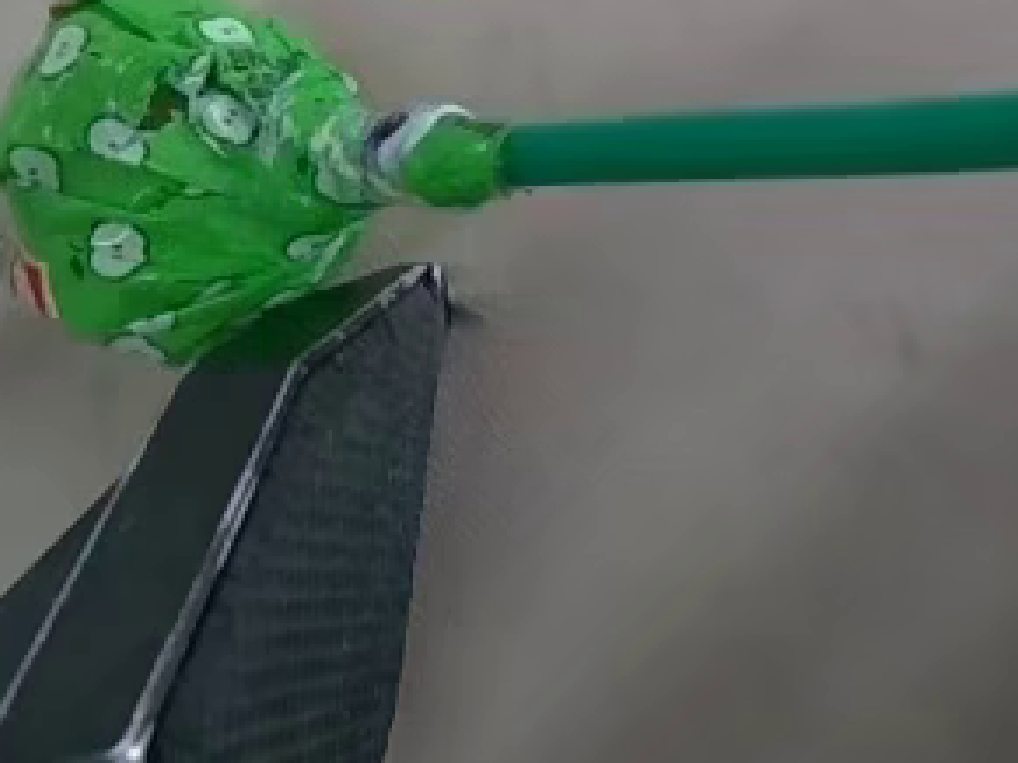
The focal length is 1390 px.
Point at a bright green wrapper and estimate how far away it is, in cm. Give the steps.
Position in the image: (180, 145)
Opposite edges: (9, 100), (347, 254)
Size in pixels = sqrt((347 - 9)^2 + (254 - 100)^2) = 371 px
Actual size: about 2.7 cm
Depth = focal length * actual size / size in pixels = 1390 * 2.7 / 371 = 10.1 cm
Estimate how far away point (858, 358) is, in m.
0.10
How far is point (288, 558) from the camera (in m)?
0.07
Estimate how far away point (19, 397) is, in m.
0.11
